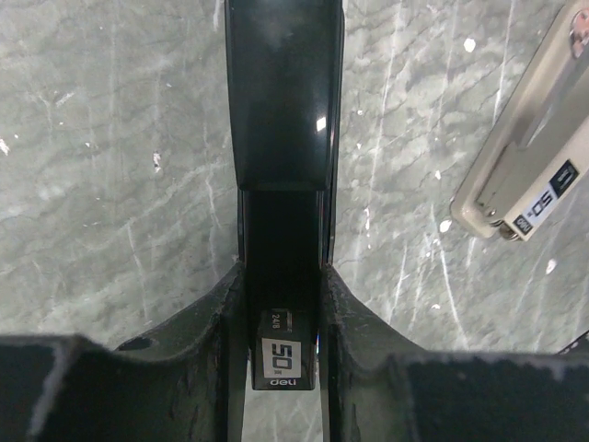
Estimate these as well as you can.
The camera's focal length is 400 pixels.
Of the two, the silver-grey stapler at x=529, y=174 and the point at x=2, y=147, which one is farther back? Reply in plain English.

From the camera's viewpoint, the farther of the silver-grey stapler at x=529, y=174 and the point at x=2, y=147 is the silver-grey stapler at x=529, y=174.

